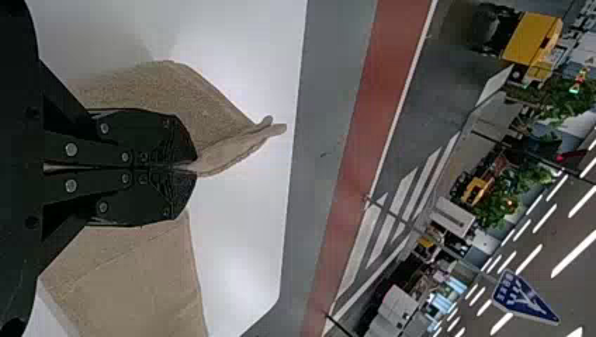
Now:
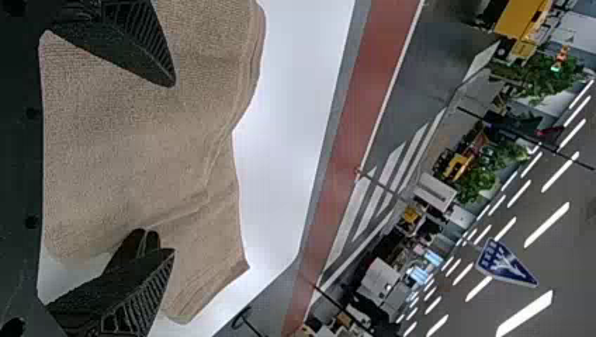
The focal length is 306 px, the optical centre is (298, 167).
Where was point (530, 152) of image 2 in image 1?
[555, 174]
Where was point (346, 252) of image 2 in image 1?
[361, 277]
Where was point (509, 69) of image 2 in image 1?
[525, 92]
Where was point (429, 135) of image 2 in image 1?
[443, 159]
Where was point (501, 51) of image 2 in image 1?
[515, 74]
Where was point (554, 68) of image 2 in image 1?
[573, 89]
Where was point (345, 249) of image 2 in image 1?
[359, 274]
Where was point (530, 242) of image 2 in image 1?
[557, 271]
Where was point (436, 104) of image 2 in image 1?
[449, 128]
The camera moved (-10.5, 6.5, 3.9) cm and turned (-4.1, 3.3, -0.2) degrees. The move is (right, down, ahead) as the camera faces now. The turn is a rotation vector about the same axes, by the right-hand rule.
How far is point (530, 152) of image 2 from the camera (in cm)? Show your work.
Match in image 1: (555, 174)
Lens distortion: small
With the camera's turn undone = (555, 174) rotated by (4.1, -3.3, 0.2) degrees = (527, 153)
Shift in x = 527 - 530 = -3 px, too small to triangulate
Estimated depth ~ 998.7 cm
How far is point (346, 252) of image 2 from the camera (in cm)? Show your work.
Match in image 1: (361, 277)
Lens distortion: small
With the camera's turn undone = (361, 277) rotated by (4.1, -3.3, 0.2) degrees = (341, 252)
Shift in x = 341 - 346 = -5 px, too small to triangulate
Estimated depth ~ 586.9 cm
